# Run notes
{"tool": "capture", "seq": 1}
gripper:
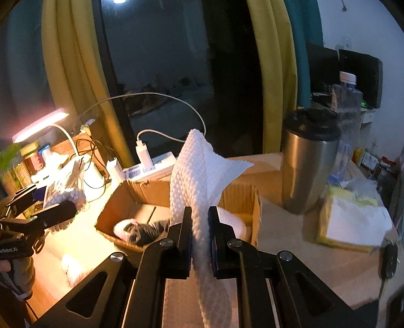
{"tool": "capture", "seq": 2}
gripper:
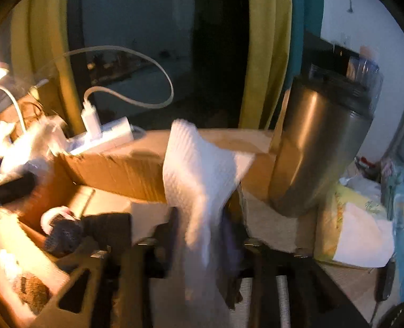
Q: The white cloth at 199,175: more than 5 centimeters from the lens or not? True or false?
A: true
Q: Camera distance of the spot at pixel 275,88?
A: about 64.5 centimeters
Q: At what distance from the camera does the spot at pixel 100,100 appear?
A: about 52.2 centimeters
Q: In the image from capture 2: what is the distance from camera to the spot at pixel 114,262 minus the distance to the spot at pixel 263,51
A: about -44.7 centimeters
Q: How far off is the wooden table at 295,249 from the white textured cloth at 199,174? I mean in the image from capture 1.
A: about 20.5 centimeters
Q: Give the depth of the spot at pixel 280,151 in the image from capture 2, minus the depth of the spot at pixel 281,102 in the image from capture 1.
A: -51.4 centimeters
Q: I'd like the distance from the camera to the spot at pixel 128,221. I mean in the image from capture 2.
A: about 13.7 centimeters
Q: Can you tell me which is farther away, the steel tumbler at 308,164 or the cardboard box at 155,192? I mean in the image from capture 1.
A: the cardboard box
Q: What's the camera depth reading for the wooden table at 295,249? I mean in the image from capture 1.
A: about 19.7 centimeters
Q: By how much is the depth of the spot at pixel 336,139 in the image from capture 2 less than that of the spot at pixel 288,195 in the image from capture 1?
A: 14.8 centimeters
